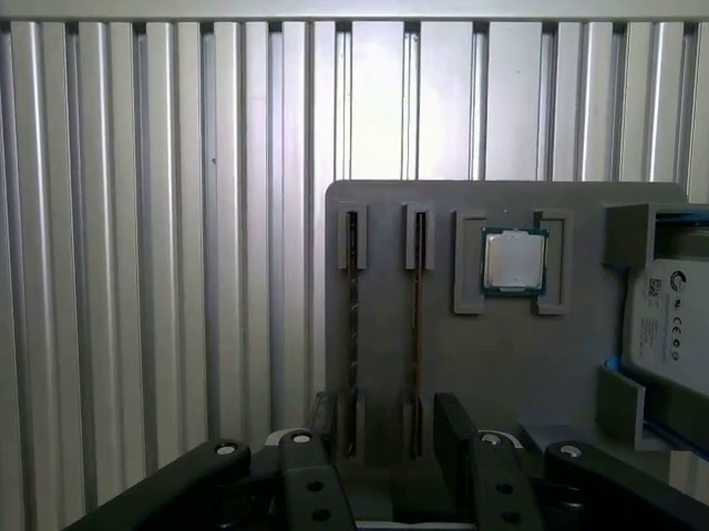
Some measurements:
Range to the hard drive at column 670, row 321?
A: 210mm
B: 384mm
A: 210mm
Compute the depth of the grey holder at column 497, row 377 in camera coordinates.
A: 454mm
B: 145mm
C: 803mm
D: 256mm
D: 256mm
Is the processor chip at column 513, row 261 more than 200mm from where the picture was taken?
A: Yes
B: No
A: Yes
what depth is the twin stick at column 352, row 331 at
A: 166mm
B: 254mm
B: 254mm
